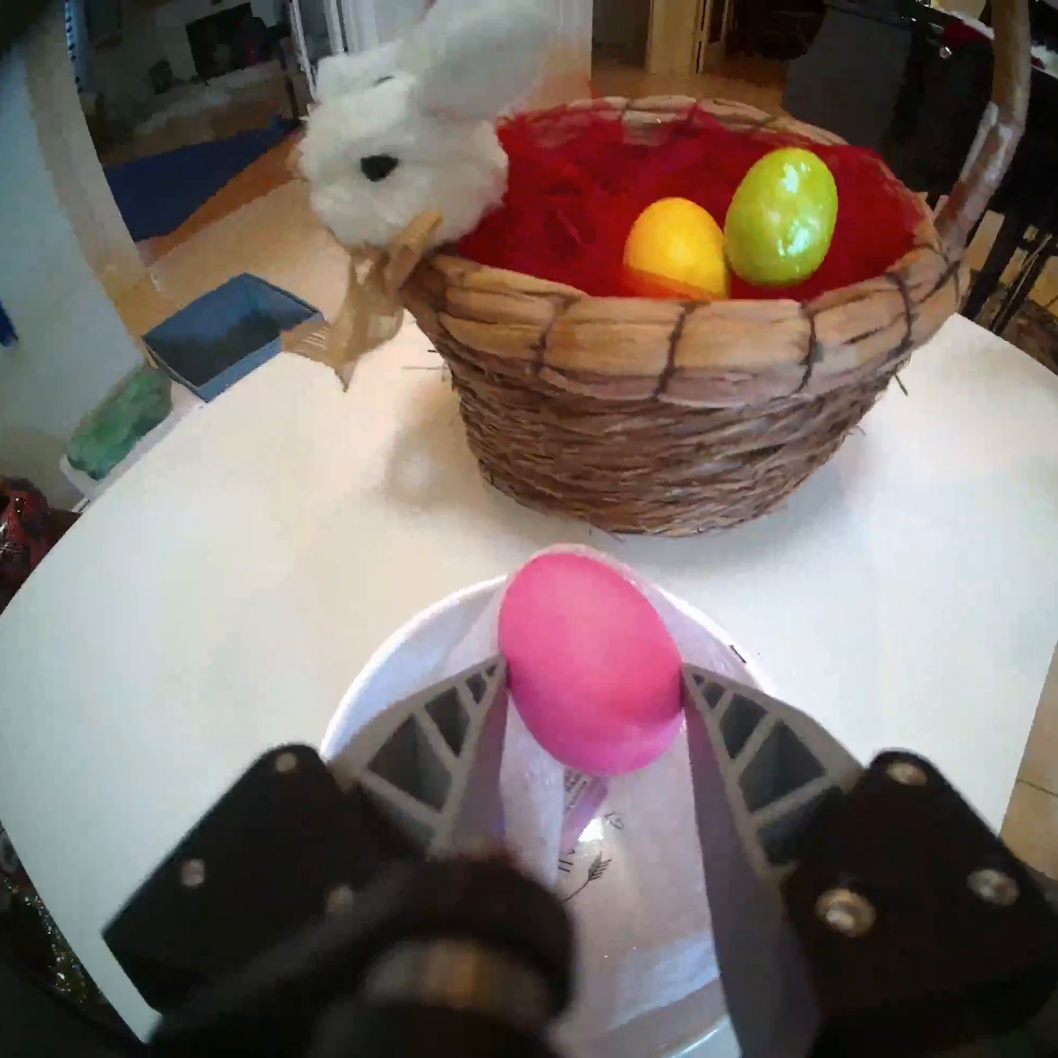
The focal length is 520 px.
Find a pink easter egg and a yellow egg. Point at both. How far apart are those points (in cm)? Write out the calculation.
Pink easter egg: pixel (590, 672), depth ≈ 11.3 cm
Yellow egg: pixel (674, 248), depth ≈ 16.4 cm
Difference in the image plane ≈ 12.6 cm
Depth difference = 16.4 - 11.3 = 5.1 cm
Distance = √(difference in the image plane² + depth difference²) = √(12.6² + 5.1²) = 13.6 cm
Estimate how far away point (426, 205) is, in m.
0.139
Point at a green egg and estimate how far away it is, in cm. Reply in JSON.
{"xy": [782, 218], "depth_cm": 14.7}
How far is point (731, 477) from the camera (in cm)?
19.3
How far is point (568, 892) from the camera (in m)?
0.149
